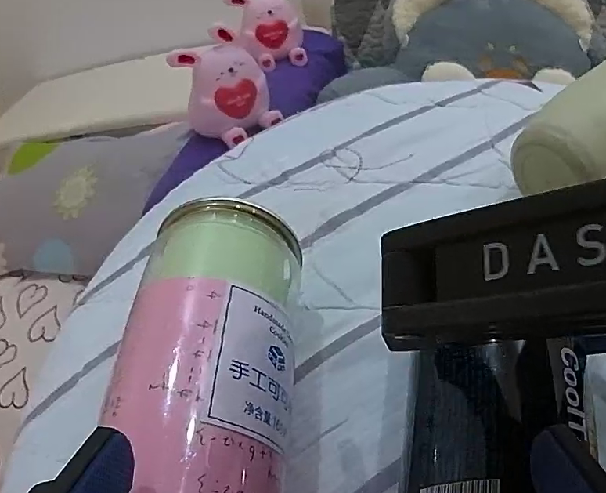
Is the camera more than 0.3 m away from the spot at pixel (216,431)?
no
